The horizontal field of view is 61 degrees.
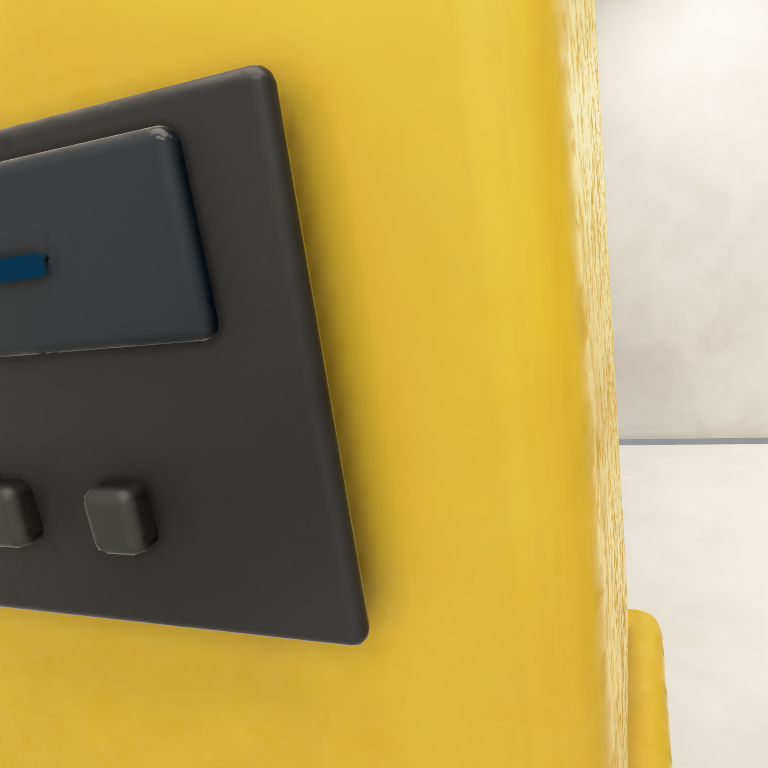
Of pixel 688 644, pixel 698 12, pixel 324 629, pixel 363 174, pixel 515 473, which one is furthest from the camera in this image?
pixel 698 12

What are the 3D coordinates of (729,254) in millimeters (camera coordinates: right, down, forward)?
(1853, -695, 3505)

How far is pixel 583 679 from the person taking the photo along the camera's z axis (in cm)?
62.7

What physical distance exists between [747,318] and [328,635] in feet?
11.950

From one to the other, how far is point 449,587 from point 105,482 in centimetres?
34.4

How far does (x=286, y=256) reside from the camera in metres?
0.506

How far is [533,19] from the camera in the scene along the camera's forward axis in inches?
18.98

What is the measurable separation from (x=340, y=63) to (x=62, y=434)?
0.431 metres

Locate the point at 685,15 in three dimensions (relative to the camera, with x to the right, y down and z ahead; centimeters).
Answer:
(150.8, -184.3, 326.8)

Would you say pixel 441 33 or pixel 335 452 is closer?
pixel 441 33

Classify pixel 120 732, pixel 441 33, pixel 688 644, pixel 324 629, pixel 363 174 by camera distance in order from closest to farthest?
pixel 441 33, pixel 363 174, pixel 324 629, pixel 120 732, pixel 688 644

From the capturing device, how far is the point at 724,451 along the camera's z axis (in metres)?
3.606

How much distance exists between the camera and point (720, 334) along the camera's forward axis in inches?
142.98

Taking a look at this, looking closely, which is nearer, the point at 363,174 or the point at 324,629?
the point at 363,174

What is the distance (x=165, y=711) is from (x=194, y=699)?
5.6 cm

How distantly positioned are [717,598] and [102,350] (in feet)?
8.115

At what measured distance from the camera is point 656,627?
149.8 cm

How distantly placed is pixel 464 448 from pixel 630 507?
9.403 ft

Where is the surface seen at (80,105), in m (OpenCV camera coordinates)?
(-0.277, -0.254, 0.596)

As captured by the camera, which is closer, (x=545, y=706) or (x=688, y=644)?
(x=545, y=706)

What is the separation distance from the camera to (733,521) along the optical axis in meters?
2.894

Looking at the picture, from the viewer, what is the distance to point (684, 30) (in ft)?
10.784

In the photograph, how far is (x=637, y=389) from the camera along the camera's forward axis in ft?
12.688
